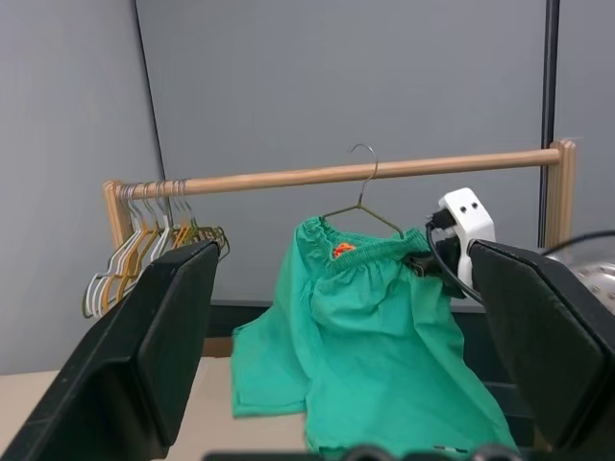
What is the distance between the camera and the point at (159, 444)? A rough figure will do.
approx. 7 cm
Does this frame include the teal shorts?
yes
Which one is more in the foreground, the wooden rail at (287, 179) or the point at (318, 292)?
the point at (318, 292)
Report the depth value at the point at (500, 279). A rough figure will do.
approx. 9 cm
